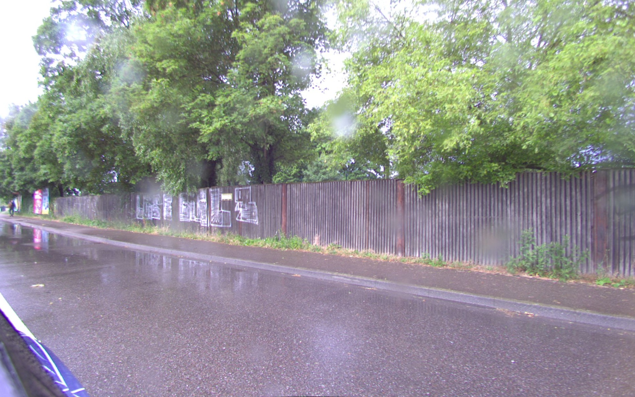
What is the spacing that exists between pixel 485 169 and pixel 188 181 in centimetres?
1096

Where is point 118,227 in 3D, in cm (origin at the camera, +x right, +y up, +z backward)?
(-1042, -158, -1775)

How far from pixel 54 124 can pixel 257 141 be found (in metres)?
11.6

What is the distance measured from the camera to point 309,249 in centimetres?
983

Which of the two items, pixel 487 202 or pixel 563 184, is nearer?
pixel 563 184

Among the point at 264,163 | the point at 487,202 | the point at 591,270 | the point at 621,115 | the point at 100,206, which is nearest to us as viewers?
the point at 621,115

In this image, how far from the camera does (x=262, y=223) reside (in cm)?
1151

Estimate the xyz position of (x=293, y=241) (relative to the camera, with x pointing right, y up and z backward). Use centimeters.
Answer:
(-60, -132, -1022)

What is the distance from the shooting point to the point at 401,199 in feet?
28.5

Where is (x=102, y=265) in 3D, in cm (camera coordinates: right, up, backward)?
(-1516, -480, -2380)

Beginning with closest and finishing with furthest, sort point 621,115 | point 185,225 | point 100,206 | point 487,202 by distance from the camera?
point 621,115 < point 487,202 < point 185,225 < point 100,206

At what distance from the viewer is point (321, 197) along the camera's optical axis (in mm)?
10091

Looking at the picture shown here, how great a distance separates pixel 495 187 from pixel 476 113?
269 cm

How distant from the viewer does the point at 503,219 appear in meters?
7.23

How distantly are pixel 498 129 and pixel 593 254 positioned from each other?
2864 mm

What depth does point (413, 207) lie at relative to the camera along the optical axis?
27.7 feet

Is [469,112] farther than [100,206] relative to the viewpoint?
No

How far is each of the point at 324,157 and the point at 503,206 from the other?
4.08 meters

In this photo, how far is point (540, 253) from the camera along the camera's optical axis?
6393mm

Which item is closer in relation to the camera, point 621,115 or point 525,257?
point 621,115

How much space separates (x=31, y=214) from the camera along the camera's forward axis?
36.9 metres

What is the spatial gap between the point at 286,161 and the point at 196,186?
15.4ft

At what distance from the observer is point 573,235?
646cm
